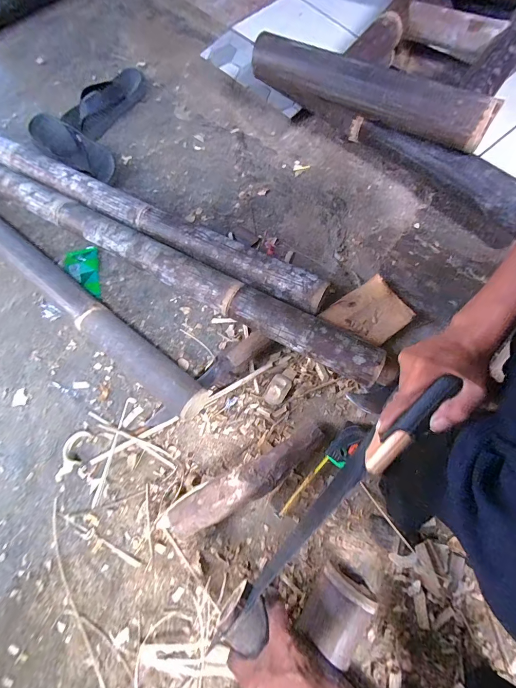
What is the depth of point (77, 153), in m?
0.773
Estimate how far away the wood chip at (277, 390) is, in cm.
58.9
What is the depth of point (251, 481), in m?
0.492
